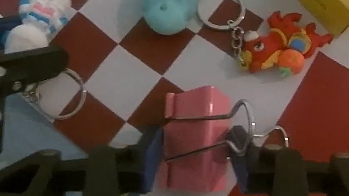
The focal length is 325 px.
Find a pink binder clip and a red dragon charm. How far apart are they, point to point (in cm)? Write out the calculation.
Pink binder clip: at (193, 144), depth: about 13.3 cm
Red dragon charm: at (280, 50), depth: about 18.1 cm
Offset across the image: about 6.4 cm
Depth offset = 18.1 - 13.3 = 4.8 cm
Distance = sqrt(offset across the image^2 + depth offset^2) = sqrt(6.4^2 + 4.8^2) = 8.0 cm
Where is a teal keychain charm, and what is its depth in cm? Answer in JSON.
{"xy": [169, 7], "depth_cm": 17.5}
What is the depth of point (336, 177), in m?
0.078
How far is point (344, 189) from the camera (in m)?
0.070
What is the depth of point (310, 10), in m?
0.198
